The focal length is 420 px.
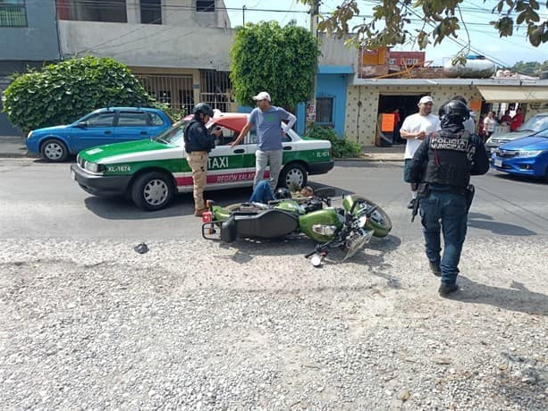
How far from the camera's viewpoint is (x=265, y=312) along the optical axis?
3.59 meters

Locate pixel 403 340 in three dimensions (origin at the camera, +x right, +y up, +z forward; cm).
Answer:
(99, -104, 321)

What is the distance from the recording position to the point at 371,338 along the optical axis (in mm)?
3233

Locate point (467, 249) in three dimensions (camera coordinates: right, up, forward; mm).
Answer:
(2417, -552, 5209)

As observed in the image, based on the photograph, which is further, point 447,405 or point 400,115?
point 400,115

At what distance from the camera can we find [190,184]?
663 centimetres

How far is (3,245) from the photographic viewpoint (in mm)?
4911

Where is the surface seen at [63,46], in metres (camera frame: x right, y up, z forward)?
(-8.12, 6.10, 16.07)

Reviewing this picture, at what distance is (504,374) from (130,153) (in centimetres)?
538

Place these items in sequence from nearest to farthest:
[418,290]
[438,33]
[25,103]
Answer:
[438,33], [418,290], [25,103]

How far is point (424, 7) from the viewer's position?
10.0 feet

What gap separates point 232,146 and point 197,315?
3.81 metres

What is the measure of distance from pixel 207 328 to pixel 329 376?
1.05m

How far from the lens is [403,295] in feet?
13.0

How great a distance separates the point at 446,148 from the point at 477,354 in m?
1.76

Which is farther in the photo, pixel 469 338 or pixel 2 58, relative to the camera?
pixel 2 58

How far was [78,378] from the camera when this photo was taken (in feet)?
8.78

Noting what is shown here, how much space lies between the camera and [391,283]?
4216 millimetres

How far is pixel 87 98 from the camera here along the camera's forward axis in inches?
514

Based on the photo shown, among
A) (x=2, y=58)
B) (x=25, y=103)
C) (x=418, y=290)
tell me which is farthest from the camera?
(x=2, y=58)

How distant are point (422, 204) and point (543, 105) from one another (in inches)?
753

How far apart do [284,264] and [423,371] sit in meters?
2.01
